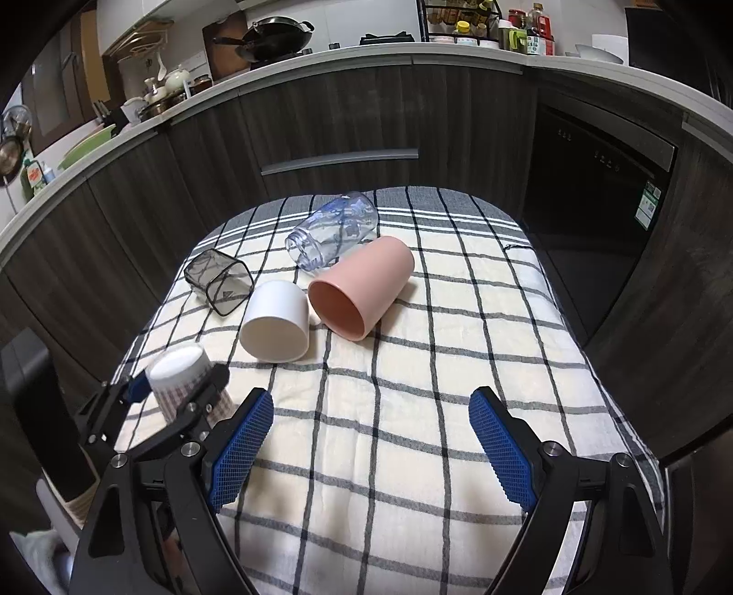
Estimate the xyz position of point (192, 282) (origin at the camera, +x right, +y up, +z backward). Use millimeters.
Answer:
(-243, 45, -334)

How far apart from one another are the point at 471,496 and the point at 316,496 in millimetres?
123

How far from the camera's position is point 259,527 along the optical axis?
0.171 metres

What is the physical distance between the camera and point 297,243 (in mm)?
337

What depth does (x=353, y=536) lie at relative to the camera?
0.166 m

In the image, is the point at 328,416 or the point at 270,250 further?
the point at 270,250

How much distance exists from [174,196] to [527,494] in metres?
1.338

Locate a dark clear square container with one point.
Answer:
(220, 283)

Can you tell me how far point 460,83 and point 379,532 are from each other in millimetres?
1053

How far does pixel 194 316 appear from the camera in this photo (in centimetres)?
34.8

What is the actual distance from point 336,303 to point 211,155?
41.14 inches

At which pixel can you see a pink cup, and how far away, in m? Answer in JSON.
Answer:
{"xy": [361, 285], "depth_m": 0.255}

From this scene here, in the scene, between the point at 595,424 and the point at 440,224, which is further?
the point at 440,224

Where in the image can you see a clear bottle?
(331, 233)

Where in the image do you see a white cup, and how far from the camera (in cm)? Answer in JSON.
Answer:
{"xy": [276, 321], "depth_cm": 24.2}

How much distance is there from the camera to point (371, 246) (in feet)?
0.976

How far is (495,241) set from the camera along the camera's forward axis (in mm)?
381

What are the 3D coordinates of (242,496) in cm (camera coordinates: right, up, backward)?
(-11.0, -15.7, -19.0)

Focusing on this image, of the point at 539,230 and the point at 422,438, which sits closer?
the point at 422,438

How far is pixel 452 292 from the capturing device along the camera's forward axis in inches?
12.75

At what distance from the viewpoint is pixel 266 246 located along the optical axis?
43.9cm
